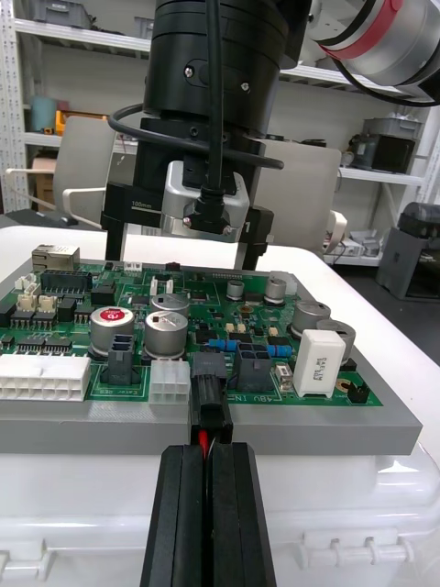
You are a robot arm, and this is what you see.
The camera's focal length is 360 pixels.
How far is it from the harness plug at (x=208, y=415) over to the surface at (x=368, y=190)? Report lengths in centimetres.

325.9 cm.

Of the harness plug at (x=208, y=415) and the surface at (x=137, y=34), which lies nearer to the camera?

The harness plug at (x=208, y=415).

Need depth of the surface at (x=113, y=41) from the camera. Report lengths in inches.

79.3 in.

